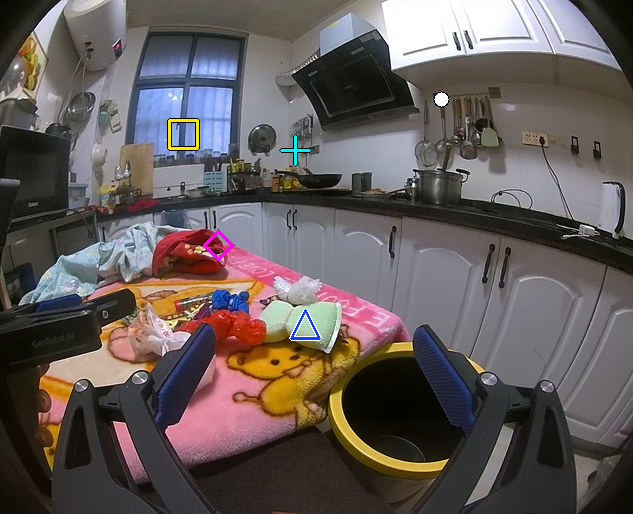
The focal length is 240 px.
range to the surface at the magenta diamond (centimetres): 66
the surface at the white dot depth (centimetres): 105
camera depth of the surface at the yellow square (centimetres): 186
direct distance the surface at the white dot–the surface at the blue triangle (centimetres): 147
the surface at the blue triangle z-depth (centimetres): 34
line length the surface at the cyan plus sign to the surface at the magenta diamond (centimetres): 194
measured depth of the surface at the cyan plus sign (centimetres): 228
